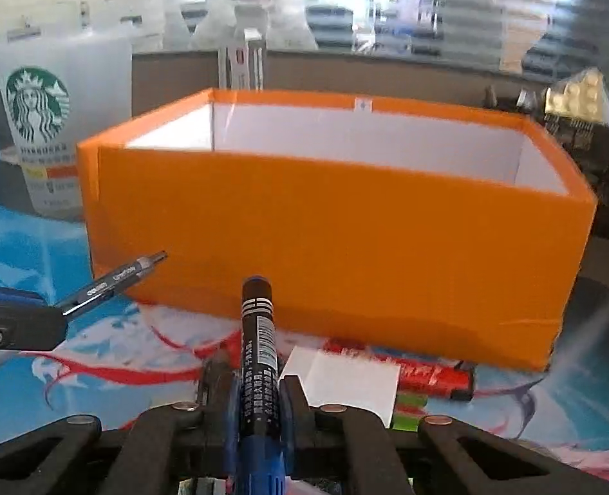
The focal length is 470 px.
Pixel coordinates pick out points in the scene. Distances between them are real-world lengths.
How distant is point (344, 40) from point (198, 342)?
1.351ft

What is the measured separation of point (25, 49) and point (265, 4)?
0.300 m

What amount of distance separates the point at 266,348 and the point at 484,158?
0.311 m

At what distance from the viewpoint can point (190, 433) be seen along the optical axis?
0.292 feet

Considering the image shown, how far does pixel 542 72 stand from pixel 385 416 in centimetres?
45.9

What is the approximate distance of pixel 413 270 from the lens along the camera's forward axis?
9.26 inches

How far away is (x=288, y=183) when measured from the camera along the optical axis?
233 mm

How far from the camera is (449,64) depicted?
0.501 metres

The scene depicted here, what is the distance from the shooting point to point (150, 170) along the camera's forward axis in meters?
0.252

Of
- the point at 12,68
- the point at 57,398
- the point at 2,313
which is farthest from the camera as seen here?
the point at 12,68

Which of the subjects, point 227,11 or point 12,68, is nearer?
point 12,68

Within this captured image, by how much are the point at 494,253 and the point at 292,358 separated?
10.9cm

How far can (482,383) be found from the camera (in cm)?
24.1

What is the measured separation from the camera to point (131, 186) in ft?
0.856

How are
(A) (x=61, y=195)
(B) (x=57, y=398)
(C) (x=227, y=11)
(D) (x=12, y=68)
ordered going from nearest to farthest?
1. (B) (x=57, y=398)
2. (D) (x=12, y=68)
3. (A) (x=61, y=195)
4. (C) (x=227, y=11)

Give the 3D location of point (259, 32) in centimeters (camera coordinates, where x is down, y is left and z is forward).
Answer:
(-23.7, 4.5, 49.2)

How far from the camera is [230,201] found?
0.246 metres

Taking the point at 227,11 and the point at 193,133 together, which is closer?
the point at 193,133

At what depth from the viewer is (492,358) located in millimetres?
247

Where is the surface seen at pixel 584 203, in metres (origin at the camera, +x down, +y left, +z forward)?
(-0.022, -0.133, 0.200)

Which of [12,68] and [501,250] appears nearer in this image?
[501,250]

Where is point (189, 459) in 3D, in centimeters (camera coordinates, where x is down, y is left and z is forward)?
(4.1, 2.2, 8.6)

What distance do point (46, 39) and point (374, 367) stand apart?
0.358 meters
